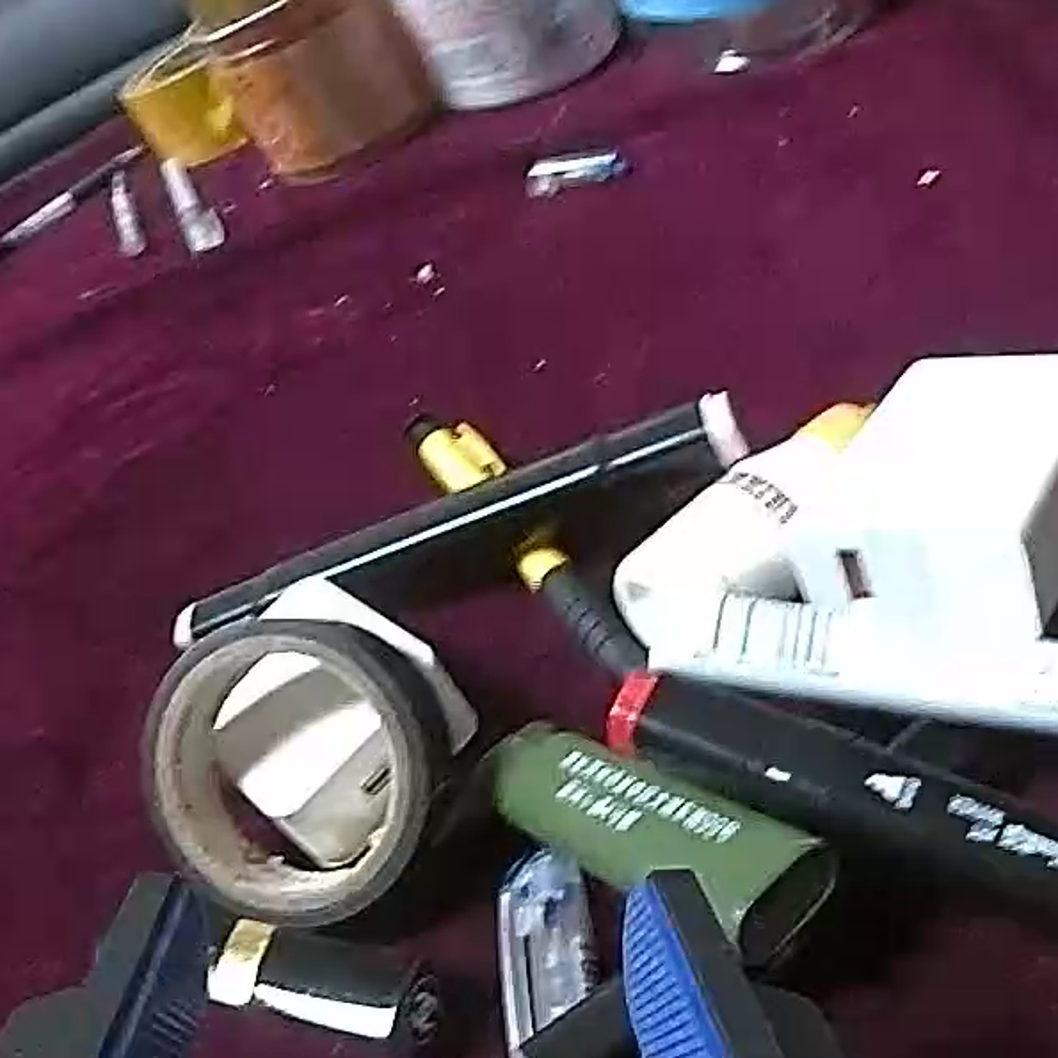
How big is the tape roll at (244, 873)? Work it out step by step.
Real span ≈ 5.6 cm
Edges: (297, 621), (297, 925)
Span in the image = 925 − 621 = 304 px
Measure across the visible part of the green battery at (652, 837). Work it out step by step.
Real span ≈ 1.8 cm
Edges: (625, 886), (684, 783)
Span in the image = √((684 − 625)² + (886 − 783)²) = 119 px
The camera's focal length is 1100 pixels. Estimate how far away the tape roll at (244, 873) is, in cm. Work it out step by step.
Depth = focal length × real span ÷ span in the image = 1100 × 5.6 ÷ 304 = 20.3 cm
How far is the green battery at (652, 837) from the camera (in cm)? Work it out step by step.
Depth = focal length × real span ÷ span in the image = 1100 × 1.8 ÷ 119 = 16.6 cm
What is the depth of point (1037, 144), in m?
0.26
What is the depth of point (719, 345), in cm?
26.6
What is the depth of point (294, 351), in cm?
35.6
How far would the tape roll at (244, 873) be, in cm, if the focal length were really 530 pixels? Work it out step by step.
Depth = focal length × real span ÷ span in the image = 530 × 5.6 ÷ 304 = 9.8 cm
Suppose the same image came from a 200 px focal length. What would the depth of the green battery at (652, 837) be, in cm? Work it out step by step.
Depth = focal length × real span ÷ span in the image = 200 × 1.8 ÷ 119 = 3.0 cm
